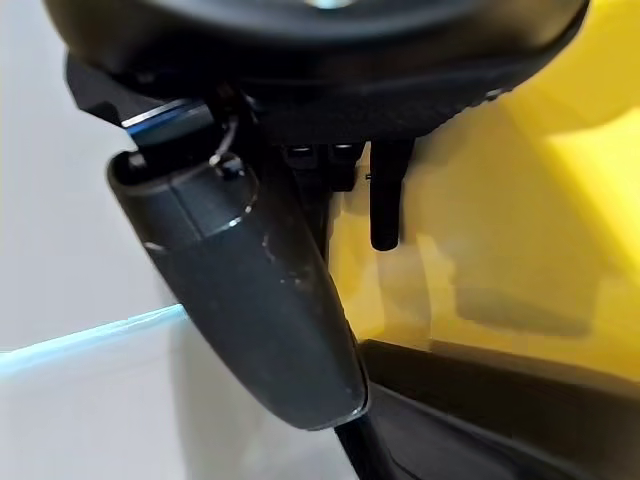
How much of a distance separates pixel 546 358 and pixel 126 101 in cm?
14.3

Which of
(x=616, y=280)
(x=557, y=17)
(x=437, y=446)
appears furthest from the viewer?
(x=437, y=446)

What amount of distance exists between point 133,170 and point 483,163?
113 mm

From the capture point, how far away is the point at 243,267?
0.204 feet

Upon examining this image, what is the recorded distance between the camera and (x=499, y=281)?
11.8cm

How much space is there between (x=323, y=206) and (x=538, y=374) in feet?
0.34

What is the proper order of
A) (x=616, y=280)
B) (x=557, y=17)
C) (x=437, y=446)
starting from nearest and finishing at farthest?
(x=557, y=17), (x=616, y=280), (x=437, y=446)

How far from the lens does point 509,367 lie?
4.38 inches

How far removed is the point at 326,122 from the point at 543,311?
10.3 cm

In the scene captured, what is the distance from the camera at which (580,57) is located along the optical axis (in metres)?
0.08

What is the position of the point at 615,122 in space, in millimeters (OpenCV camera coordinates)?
(75, -32, 76)

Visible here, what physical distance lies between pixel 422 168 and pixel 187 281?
10.9cm

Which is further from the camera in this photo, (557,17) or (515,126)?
(515,126)

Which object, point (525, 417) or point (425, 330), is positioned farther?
point (425, 330)

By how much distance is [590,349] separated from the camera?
0.10 m

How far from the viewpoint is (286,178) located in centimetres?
7.3

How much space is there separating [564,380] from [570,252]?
4.2 cm

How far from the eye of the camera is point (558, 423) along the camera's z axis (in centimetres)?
8.7

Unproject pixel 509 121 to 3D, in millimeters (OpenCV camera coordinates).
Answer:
(64, -43, 102)

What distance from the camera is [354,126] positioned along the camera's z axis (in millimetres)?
64

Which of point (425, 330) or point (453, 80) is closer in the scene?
point (453, 80)

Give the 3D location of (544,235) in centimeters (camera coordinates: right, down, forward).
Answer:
(7.8, -0.5, 10.5)

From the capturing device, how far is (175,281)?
0.209ft
